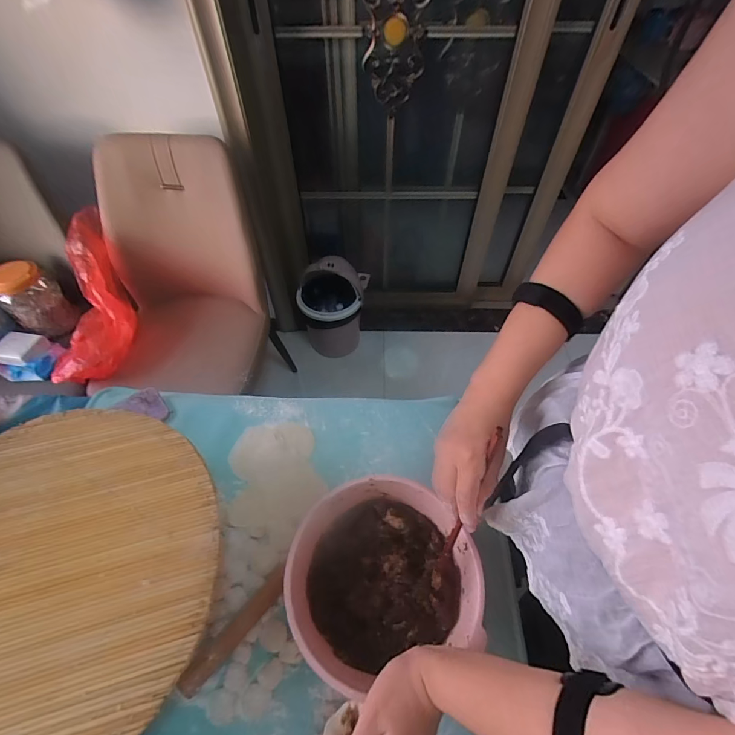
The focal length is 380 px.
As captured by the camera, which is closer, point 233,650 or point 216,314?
point 233,650

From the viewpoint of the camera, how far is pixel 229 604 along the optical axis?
476 mm

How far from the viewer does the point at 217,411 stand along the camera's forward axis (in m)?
0.662

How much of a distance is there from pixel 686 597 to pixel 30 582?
57.2 cm

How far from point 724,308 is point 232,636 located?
55.5 cm

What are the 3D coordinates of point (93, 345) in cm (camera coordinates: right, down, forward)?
(-72.8, -5.9, 100.5)

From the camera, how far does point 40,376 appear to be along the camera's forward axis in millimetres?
1064

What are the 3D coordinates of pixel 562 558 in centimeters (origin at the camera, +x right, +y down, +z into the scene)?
(17.3, 17.0, 33.5)

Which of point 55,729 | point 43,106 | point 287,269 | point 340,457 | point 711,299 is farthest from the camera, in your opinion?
point 287,269

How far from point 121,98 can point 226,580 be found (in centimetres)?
149.3

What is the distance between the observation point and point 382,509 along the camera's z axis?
0.503 metres

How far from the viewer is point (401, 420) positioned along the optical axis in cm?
64.1

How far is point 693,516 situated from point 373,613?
1.209 ft

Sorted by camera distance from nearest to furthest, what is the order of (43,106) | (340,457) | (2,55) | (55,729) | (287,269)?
1. (55,729)
2. (340,457)
3. (2,55)
4. (43,106)
5. (287,269)

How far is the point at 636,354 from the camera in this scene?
0.212 metres

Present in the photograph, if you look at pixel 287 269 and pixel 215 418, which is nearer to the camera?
pixel 215 418

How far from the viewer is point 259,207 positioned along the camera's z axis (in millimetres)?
1514

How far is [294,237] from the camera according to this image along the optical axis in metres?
1.750

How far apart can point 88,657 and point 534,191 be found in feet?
5.583

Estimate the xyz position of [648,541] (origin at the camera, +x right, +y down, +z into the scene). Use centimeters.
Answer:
(16.2, 10.0, 21.7)

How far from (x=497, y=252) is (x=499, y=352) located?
1491 millimetres

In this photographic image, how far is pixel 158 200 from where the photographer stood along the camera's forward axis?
109.3 centimetres

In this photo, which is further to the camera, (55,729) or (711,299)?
(55,729)
